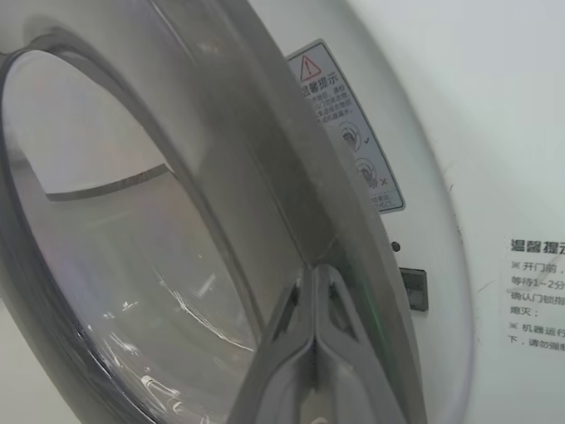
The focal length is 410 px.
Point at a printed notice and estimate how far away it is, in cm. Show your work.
Pixel: (326, 89)
Edges: (303, 49), (392, 210)
Apparent span = sqrt((392 - 303)^2 + (210 - 49)^2) = 184 px
Actual span: about 9.0 cm
Distance = focal length * actual span / apparent span = 410 * 9.0 / 184 = 20.1 cm
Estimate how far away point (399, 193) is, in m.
0.201
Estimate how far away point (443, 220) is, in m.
0.194
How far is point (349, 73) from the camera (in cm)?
19.1
